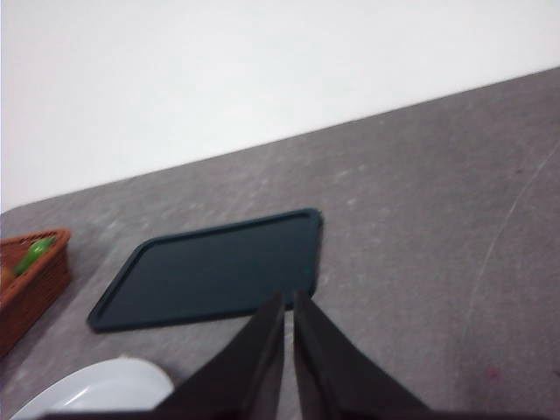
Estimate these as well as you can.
- Could you estimate how far the black tray at [214, 271] is from the camera?
(A) 1828 millimeters (B) 3663 millimeters (C) 455 millimeters (D) 912 millimeters
- C
- Estimate how far from the lens the point at [84, 238] is.
(A) 1300 millimeters (B) 2562 millimeters (C) 660 millimeters
- C
- Estimate the camera's range to the point at [189, 234].
(A) 252 millimeters (B) 173 millimeters (C) 369 millimeters (D) 540 millimeters
- D
- Compute the depth of the point at [408, 302] in camera coordinates.
(A) 2142 millimeters (B) 1154 millimeters (C) 335 millimeters (D) 622 millimeters
- C
- Depth of the point at [260, 287] from the viewer?
(A) 3567 millimeters (B) 405 millimeters (C) 836 millimeters (D) 1727 millimeters
- B
- What depth does the camera see the point at [171, 74] at?
(A) 161 millimeters (B) 720 millimeters (C) 340 millimeters (D) 76 millimeters
- B
- How far from the camera would you say the point at [284, 134] is?
(A) 139 millimeters (B) 757 millimeters (C) 245 millimeters (D) 430 millimeters
- B
